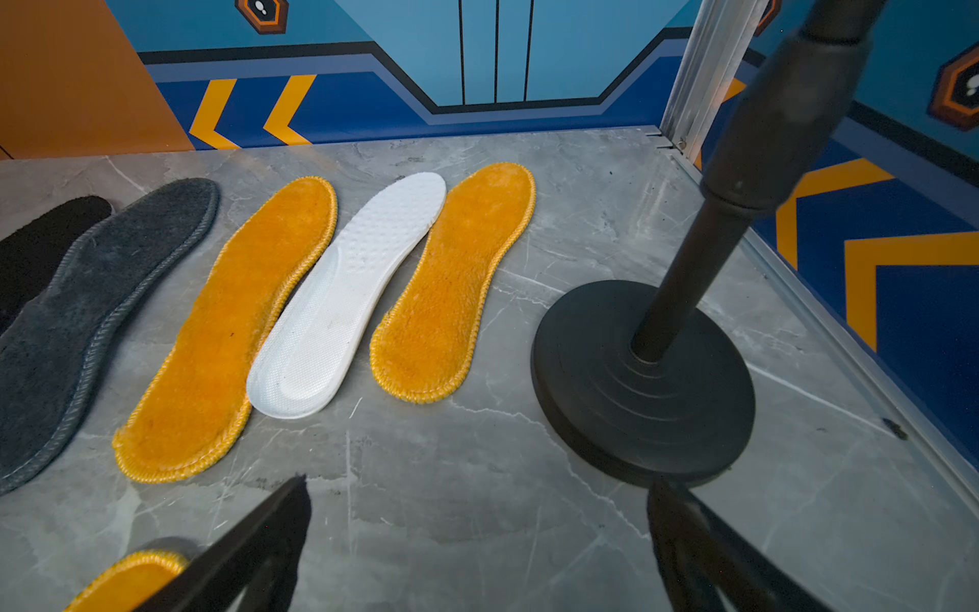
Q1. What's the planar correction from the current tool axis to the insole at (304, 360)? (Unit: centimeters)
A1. Left 10.5 cm; down 3.3 cm

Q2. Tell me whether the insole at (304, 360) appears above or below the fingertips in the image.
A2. Above

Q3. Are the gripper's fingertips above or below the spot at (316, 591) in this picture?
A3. Above

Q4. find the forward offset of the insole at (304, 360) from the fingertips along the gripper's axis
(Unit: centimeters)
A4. 10.3 cm

